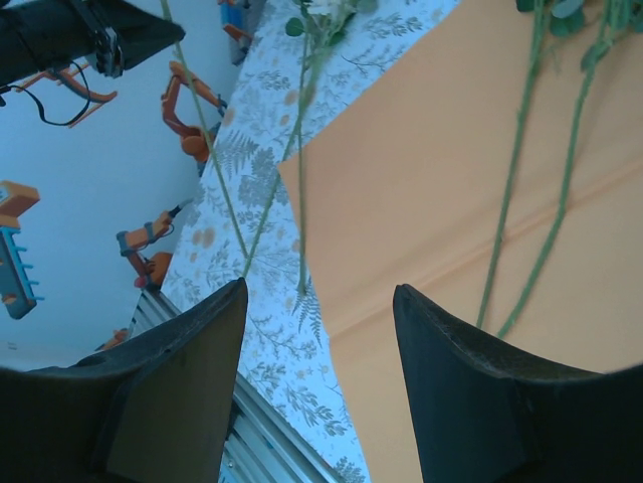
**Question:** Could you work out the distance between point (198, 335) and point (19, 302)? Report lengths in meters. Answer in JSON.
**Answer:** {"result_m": 0.801}

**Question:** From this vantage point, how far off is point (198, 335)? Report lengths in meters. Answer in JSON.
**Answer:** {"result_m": 0.093}

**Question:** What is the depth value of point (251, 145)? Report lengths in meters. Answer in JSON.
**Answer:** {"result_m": 0.693}

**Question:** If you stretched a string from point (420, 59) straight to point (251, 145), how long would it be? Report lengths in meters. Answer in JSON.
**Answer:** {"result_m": 0.326}

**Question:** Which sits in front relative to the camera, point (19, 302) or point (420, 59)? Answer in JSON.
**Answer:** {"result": "point (420, 59)"}

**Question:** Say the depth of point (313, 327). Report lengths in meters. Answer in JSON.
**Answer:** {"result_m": 0.509}

